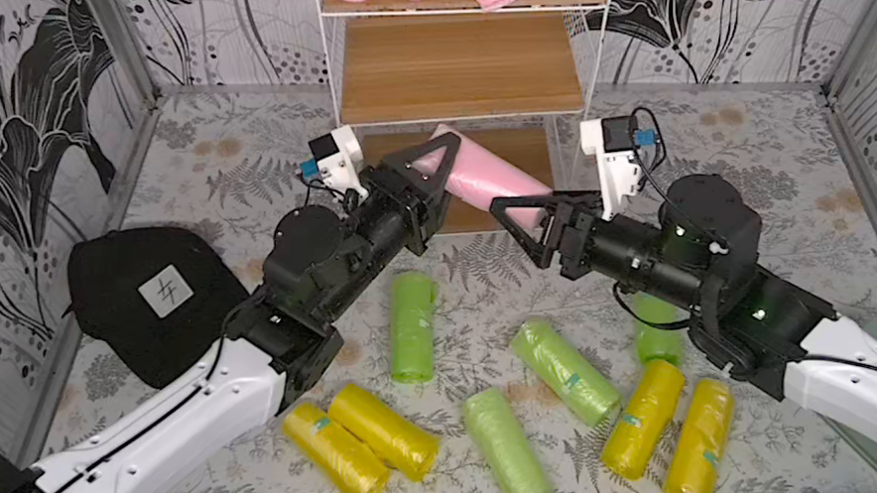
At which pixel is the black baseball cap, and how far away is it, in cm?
(134, 289), 91.5 cm
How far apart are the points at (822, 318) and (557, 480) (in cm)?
41.4
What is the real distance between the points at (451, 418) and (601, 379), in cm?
19.0
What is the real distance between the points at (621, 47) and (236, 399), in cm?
88.8
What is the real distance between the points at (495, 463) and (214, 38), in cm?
79.5
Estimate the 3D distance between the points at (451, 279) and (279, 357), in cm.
45.0
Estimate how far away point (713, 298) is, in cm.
56.3
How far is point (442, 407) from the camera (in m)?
0.891
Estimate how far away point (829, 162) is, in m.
1.133
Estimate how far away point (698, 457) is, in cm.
81.0
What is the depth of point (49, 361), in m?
0.987
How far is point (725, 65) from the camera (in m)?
1.244
